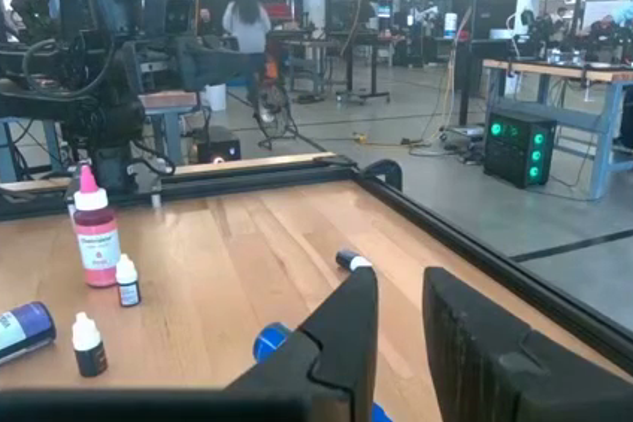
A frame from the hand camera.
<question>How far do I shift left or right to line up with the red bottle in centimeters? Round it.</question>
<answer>Left by 26 centimeters</answer>
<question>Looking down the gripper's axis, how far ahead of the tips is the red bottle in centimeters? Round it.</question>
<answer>33 centimeters</answer>
